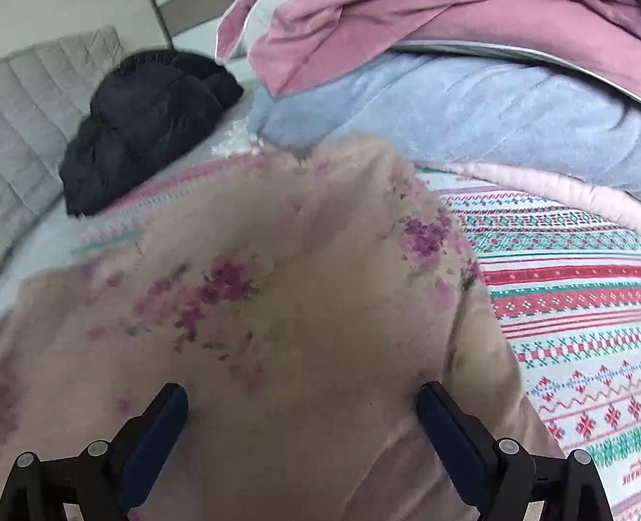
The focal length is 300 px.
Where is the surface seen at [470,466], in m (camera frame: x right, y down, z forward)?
(0.045, 0.058, 0.063)

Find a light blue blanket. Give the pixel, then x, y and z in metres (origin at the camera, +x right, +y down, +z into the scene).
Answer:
(472, 107), at (0.143, -0.149, 0.230)

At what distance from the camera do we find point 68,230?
1.555 ft

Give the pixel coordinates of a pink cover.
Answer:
[448,10]

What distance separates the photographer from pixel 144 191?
0.477 m

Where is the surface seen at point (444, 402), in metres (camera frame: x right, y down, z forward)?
(0.045, 0.049, 0.091)

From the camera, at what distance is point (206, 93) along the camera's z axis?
59.0 cm

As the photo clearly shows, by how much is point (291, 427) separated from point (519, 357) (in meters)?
0.140

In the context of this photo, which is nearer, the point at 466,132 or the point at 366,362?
the point at 366,362

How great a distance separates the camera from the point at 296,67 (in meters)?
0.270

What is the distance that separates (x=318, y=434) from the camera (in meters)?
0.102

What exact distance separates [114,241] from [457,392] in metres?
0.483

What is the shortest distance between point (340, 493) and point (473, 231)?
216 millimetres

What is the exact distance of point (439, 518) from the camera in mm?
71

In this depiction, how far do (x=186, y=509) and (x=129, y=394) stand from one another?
6.7 cm

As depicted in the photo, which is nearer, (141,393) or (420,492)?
(420,492)

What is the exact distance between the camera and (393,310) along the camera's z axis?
0.449ft

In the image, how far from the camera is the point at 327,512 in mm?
79

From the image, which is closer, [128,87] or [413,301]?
[413,301]

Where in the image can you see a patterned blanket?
[593, 349]
